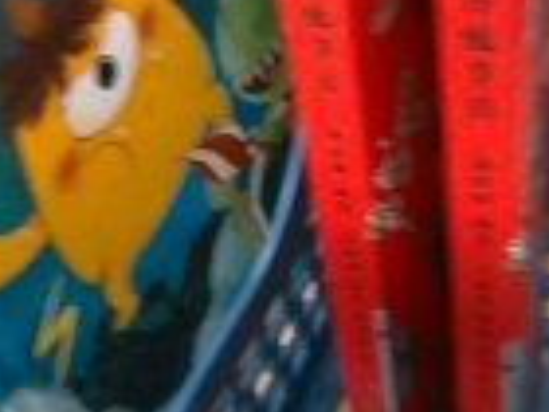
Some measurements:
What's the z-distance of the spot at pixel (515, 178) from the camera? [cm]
13.9 cm
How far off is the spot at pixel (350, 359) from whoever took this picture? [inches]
7.2 in
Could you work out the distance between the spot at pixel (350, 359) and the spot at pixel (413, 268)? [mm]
23 mm
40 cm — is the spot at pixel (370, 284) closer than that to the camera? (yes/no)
Yes
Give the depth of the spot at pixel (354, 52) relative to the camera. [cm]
13.8 cm
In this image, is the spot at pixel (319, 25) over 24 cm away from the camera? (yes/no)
No
